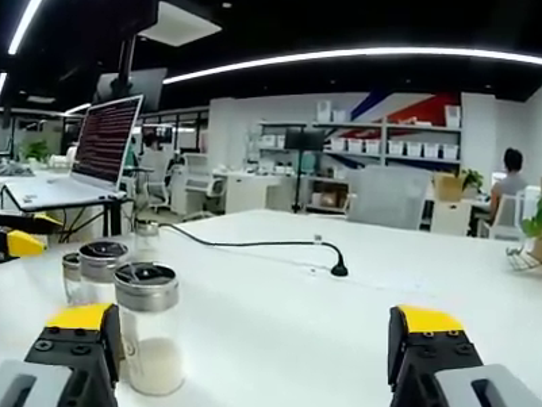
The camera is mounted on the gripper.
The distance between the lens and the point at (300,144) is 4.1 m.
From the point at (160,315) to the point at (300,144) it is 4.1 m.
Measured in 3D, the distance from the point at (389,215) to the point at (125,399) is 1.5 m.
The point at (160,315) is at a depth of 0.2 m.
In camera coordinates, the point at (70,8) has a depth of 0.6 m.
Between the point at (125,399) and the point at (389,215), the lens is nearest to the point at (125,399).
From the lens, the point at (239,122) is about 5.6 m away.
Looking through the camera, the point at (303,195) is about 5.2 m away.
